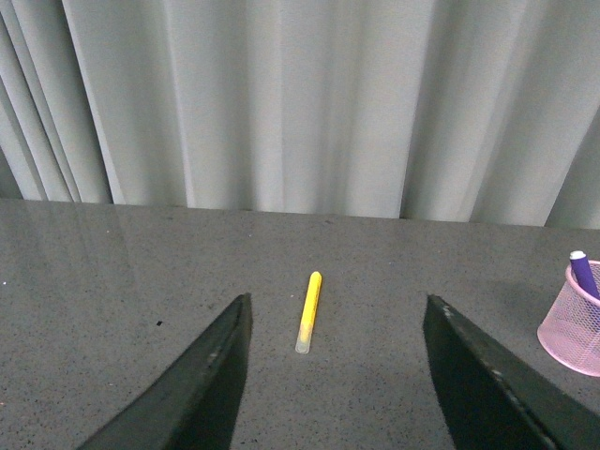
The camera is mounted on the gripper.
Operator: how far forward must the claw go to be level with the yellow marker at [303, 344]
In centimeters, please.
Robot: 22.3 cm
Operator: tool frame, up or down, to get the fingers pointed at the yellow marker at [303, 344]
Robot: down
